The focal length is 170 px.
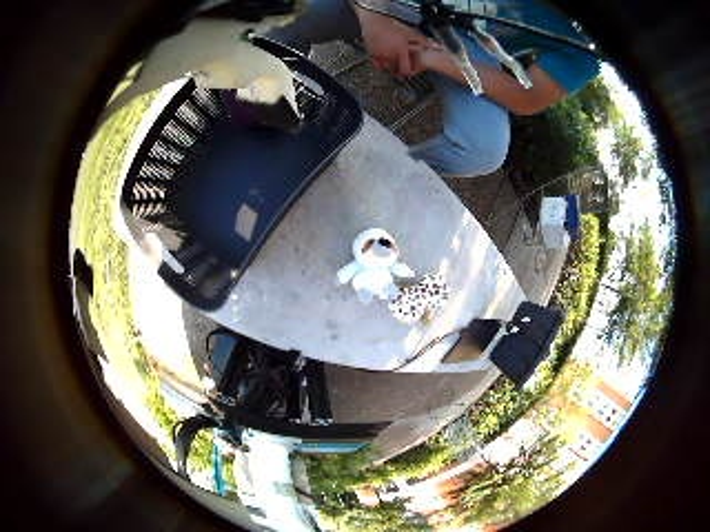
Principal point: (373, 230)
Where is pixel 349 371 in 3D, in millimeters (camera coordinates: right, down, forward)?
(-164, 946, 1069)

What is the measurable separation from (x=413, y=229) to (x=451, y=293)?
26.7cm

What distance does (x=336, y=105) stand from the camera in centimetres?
20.0

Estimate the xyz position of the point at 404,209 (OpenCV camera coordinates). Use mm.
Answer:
(79, -85, 381)

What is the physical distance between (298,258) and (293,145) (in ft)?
0.73

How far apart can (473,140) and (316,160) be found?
0.37 meters

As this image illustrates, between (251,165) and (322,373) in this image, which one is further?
(322,373)

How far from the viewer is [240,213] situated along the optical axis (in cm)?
25.8

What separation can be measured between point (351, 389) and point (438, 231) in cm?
147.2

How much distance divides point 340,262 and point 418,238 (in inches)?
7.85

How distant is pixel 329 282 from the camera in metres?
0.36

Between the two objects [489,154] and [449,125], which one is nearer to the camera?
[489,154]

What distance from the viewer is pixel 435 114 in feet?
2.90

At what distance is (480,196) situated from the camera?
1086mm

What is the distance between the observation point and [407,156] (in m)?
0.36

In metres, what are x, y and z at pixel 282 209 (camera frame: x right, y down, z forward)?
(-0.098, -0.041, 0.169)

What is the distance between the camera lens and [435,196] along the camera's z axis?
0.40 metres

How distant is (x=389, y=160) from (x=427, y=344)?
0.59 meters

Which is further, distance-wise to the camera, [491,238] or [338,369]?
[491,238]

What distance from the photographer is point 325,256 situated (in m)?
0.34

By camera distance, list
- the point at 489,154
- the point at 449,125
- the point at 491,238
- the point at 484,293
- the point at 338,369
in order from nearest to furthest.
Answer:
1. the point at 489,154
2. the point at 449,125
3. the point at 484,293
4. the point at 338,369
5. the point at 491,238

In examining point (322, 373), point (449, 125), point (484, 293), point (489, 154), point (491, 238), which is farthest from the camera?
point (491, 238)

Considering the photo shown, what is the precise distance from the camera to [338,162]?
30.9 centimetres
